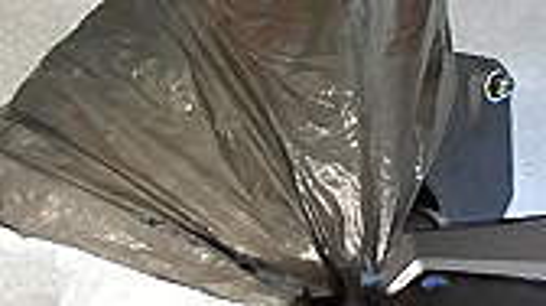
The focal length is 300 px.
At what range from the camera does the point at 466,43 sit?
885 millimetres

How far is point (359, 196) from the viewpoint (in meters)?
0.123

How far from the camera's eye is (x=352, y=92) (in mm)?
128

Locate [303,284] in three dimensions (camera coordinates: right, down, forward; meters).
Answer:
(0.013, 0.057, 0.128)

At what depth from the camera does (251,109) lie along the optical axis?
0.453 feet

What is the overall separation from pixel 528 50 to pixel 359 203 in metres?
1.212

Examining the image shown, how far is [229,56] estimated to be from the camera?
0.142 meters

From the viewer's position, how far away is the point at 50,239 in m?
0.161

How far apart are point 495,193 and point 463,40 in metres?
0.564

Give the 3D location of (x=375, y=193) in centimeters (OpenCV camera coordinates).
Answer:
(4.4, 1.8, 12.6)

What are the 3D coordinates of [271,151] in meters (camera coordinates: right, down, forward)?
(-0.001, -0.001, 0.133)

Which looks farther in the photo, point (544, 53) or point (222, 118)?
point (544, 53)

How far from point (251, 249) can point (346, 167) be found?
5.5 centimetres

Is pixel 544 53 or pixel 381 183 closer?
pixel 381 183

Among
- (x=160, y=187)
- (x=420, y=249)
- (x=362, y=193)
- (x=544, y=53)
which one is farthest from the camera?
(x=544, y=53)

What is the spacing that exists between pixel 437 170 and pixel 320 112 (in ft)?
1.427

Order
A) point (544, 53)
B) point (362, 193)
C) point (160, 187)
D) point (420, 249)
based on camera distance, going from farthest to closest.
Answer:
1. point (544, 53)
2. point (420, 249)
3. point (160, 187)
4. point (362, 193)

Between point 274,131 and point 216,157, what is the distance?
32mm

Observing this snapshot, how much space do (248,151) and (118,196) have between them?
7.1 centimetres

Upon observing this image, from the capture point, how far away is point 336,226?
123 mm

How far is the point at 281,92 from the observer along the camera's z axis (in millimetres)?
133

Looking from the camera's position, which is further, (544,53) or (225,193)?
(544,53)

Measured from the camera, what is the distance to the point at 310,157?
12.7 cm
